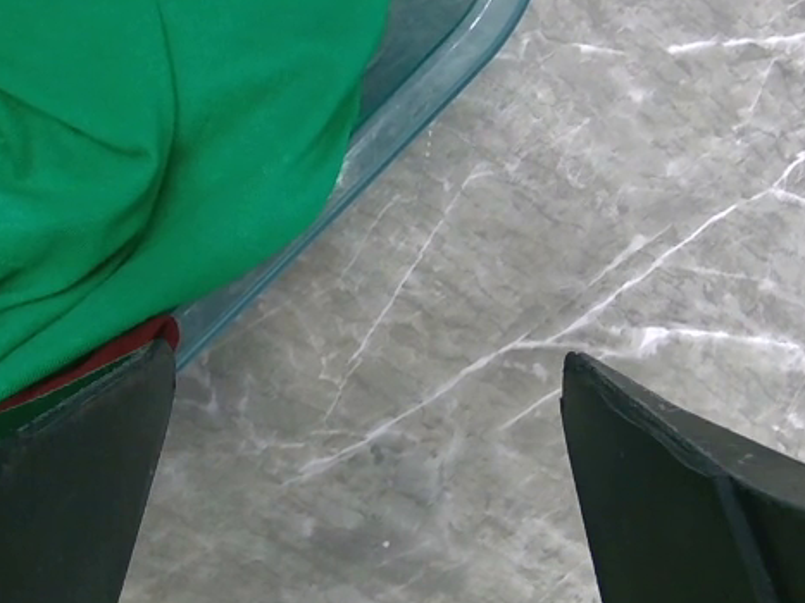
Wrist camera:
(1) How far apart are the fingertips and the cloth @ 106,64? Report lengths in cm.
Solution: 10.2cm
